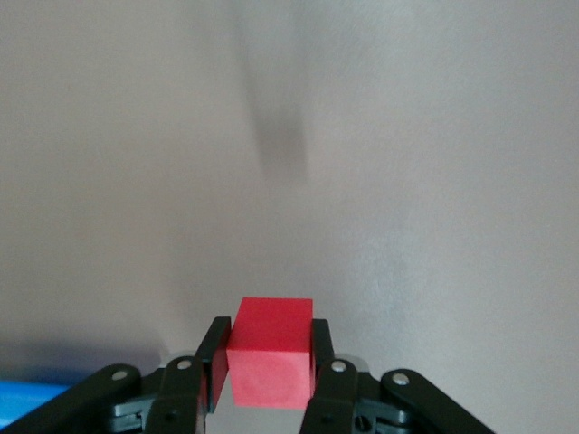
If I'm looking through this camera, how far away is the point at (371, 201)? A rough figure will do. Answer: 27 centimetres.
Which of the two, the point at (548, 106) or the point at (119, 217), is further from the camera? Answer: The point at (119, 217).
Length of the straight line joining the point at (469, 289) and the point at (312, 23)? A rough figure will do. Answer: 23 centimetres.
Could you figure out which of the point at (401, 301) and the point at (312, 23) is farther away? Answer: The point at (401, 301).
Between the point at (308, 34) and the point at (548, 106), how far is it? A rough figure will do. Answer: 16 centimetres.
